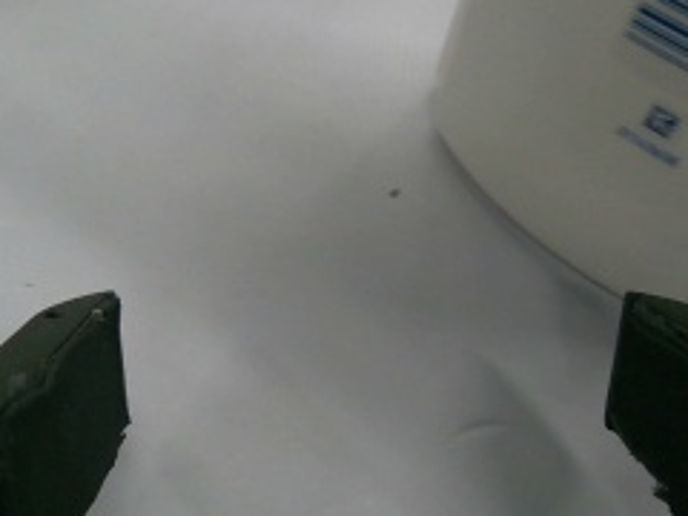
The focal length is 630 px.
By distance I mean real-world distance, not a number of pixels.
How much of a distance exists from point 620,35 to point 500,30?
0.025 meters

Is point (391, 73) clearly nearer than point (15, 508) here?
No

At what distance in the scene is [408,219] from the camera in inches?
5.41

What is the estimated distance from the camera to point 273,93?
0.156 meters

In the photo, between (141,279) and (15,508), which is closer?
(15,508)

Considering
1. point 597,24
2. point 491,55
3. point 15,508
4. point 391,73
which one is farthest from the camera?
point 391,73

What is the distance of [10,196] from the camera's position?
0.135 m

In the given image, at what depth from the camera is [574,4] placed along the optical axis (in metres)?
0.098

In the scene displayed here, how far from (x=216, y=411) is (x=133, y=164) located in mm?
63

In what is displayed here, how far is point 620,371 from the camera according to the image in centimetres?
8.8

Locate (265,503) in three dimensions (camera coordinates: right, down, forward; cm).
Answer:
(-1.3, 4.1, 10.3)

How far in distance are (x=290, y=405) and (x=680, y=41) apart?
0.272 ft

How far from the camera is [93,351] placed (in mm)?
79

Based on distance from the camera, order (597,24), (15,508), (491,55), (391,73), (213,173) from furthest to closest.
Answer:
1. (391,73)
2. (213,173)
3. (491,55)
4. (597,24)
5. (15,508)

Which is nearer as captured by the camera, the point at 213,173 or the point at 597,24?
the point at 597,24

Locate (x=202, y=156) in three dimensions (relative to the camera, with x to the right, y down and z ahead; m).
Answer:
(-0.033, -0.023, 0.144)

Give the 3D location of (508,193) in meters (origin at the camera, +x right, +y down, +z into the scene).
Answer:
(0.034, -0.013, 0.132)

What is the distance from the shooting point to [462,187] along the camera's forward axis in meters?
0.143

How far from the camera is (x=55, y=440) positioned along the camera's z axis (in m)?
0.068

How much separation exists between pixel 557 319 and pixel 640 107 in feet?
0.148

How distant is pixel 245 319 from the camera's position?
0.399ft

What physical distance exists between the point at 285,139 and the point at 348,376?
0.061 meters
